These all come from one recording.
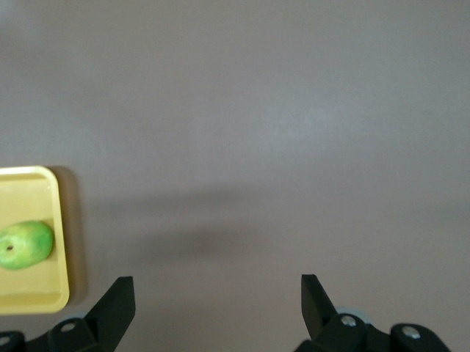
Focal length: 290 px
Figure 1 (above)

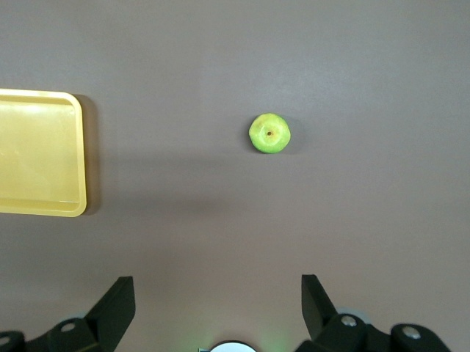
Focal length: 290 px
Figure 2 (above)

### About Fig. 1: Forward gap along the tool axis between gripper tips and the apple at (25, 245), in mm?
Close to 289 mm.

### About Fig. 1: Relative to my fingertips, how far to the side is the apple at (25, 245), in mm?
I'd say 329 mm left.

